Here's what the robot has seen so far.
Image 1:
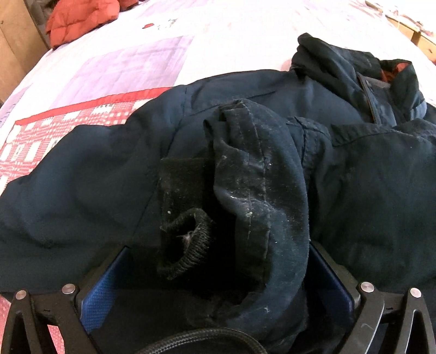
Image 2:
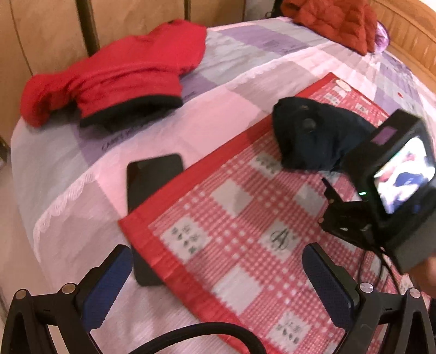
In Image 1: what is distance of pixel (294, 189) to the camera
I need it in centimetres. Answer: 7 centimetres from the camera.
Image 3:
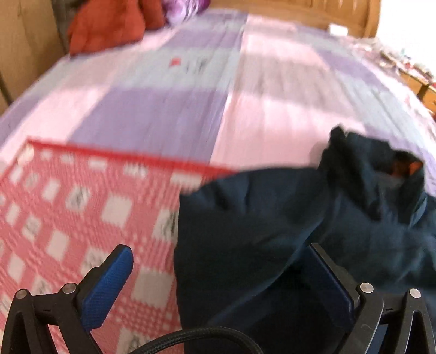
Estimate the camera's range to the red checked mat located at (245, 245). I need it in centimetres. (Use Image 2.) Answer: 18 centimetres from the camera.
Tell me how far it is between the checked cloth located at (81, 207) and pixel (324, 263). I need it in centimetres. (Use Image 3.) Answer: Estimated: 25 centimetres.
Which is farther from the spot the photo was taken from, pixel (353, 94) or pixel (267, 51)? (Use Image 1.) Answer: Pixel (267, 51) lies farther out.
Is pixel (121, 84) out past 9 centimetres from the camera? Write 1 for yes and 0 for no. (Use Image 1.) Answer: 1
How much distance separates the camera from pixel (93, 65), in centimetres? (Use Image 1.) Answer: Looks like 25 centimetres.
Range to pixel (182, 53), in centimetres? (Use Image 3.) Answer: 38 centimetres, roughly.
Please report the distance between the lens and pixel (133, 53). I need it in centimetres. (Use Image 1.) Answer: Its depth is about 24 centimetres.
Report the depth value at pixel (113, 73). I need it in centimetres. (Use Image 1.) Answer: Close to 22 centimetres.
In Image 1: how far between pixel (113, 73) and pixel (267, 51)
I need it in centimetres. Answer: It's about 25 centimetres.
